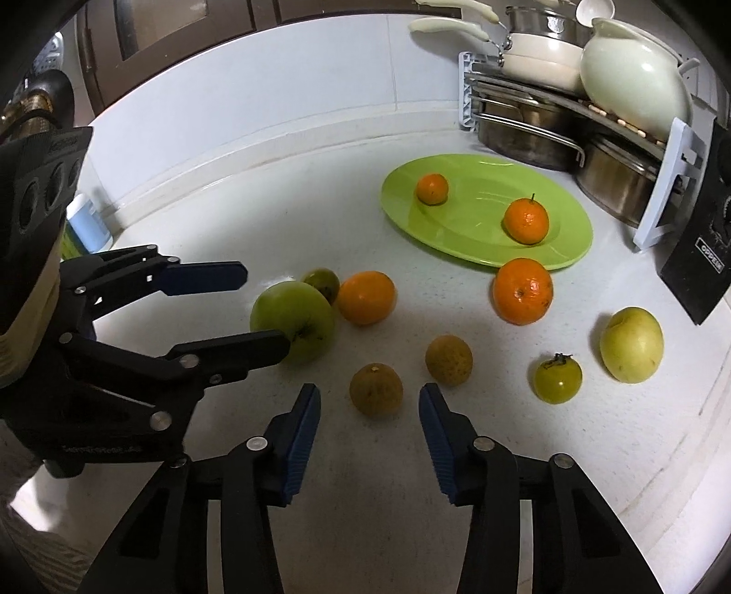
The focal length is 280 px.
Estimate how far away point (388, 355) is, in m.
0.172
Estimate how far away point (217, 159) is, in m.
0.383
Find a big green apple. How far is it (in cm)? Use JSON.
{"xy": [293, 320], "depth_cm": 14.6}
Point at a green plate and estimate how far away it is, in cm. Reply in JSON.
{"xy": [567, 255], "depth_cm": 18.5}
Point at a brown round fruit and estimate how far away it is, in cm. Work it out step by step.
Location: (376, 389)
Edges: (365, 366), (387, 416)
Size in the image = √((387 - 365)² + (416 - 366)²) = 55 px
True size ≈ 2.8 cm
Distance from the camera = focal length · true size / size in the image = 280 · 2.8 / 55 = 14.3 cm
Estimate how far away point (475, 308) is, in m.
0.186
